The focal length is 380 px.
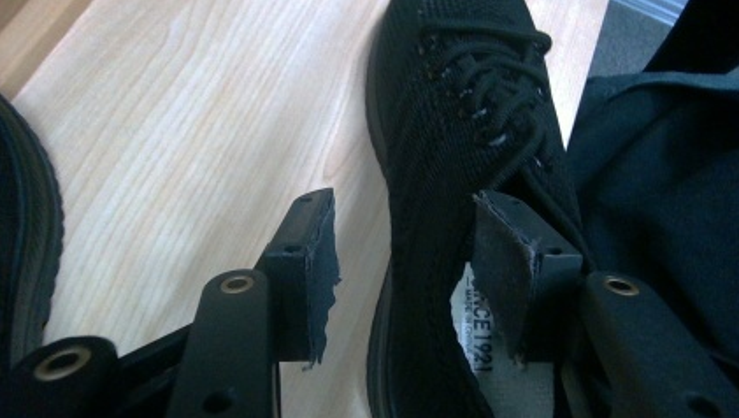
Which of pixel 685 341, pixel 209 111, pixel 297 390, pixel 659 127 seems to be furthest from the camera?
pixel 659 127

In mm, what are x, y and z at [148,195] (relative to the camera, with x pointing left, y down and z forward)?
(120, -7, 206)

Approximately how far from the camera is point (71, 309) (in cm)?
18.7

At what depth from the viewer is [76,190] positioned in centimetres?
20.4

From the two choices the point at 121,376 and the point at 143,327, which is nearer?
the point at 121,376

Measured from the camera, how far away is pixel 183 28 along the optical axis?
0.237 m

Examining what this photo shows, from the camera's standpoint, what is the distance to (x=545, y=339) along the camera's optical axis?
3.10 inches

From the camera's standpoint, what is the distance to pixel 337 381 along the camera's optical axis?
0.188m

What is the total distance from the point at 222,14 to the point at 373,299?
20.1cm

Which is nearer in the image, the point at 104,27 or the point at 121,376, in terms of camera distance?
the point at 121,376

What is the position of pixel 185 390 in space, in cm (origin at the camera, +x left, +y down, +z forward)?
(2.5, 2.4, 5.1)

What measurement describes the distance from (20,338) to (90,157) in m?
0.097

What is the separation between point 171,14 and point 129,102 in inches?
2.57

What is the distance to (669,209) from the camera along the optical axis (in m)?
0.231

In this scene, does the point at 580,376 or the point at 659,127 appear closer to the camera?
the point at 580,376

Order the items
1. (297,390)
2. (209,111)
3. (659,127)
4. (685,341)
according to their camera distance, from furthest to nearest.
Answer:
(659,127)
(209,111)
(297,390)
(685,341)

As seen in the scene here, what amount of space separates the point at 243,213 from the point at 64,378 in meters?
0.159

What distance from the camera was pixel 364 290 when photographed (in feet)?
0.661

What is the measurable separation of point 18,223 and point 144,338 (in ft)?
0.247

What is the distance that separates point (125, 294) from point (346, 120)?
15.0cm

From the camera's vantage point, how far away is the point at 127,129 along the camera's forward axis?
0.216 m

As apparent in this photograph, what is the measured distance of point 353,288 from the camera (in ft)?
0.660

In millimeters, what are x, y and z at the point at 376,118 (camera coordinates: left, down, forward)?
(-4, -51, 217)
